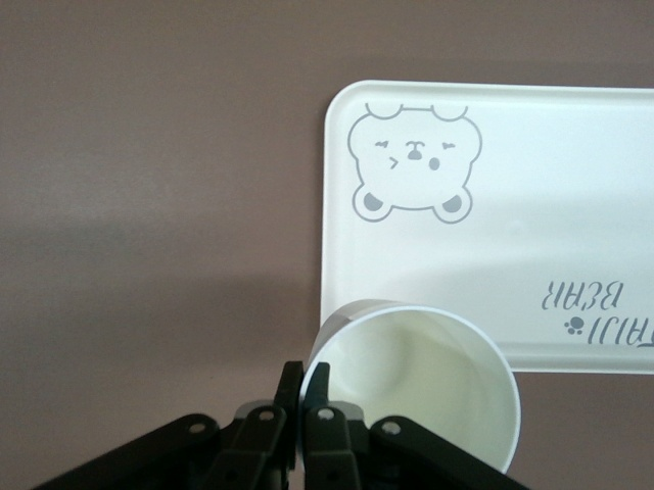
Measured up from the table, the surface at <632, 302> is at 0.0 cm.
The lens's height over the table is 31.3 cm.
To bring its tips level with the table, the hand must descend 15.6 cm.
